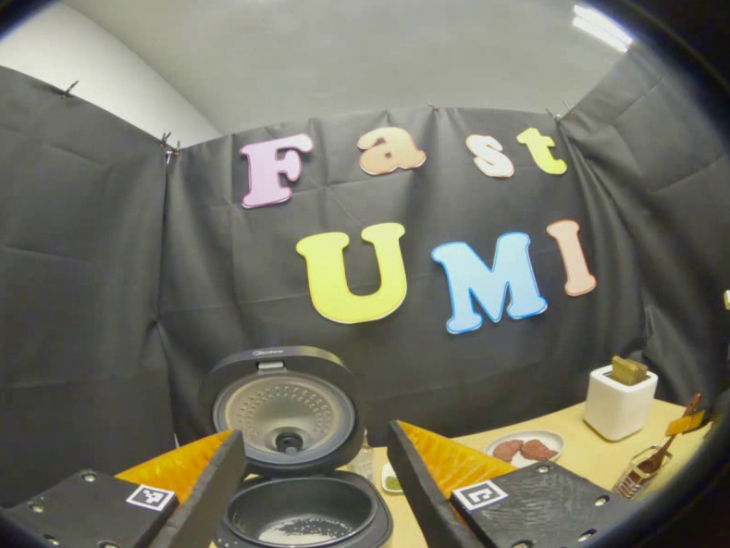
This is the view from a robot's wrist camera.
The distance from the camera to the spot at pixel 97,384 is 52.0 centimeters.
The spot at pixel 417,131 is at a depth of 112.1 centimeters.
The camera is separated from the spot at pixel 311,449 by 36.5 centimeters.
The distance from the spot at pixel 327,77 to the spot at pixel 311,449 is 298.8 centimeters.
